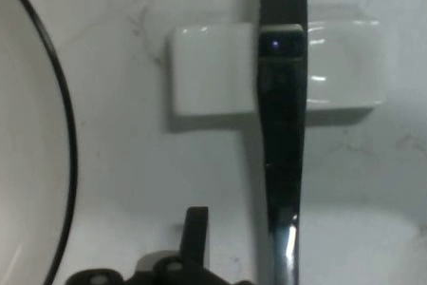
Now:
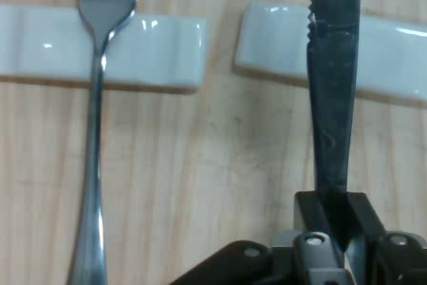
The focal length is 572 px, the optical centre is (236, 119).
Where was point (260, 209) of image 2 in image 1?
out of view
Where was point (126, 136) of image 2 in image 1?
out of view
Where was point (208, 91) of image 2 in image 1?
out of view
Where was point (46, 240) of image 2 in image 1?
out of view
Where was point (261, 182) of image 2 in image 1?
out of view
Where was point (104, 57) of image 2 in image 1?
out of view
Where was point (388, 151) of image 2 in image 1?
out of view
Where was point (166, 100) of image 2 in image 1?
out of view
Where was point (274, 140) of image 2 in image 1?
out of view
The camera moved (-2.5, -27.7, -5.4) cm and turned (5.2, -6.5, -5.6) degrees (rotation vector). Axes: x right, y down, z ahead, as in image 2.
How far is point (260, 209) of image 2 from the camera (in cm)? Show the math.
Same point in image 1: out of view, so can't triangulate
Depth by eye ~ 27.3 cm
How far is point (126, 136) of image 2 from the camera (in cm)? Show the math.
Same point in image 1: out of view, so can't triangulate
Depth by eye ~ 27.9 cm
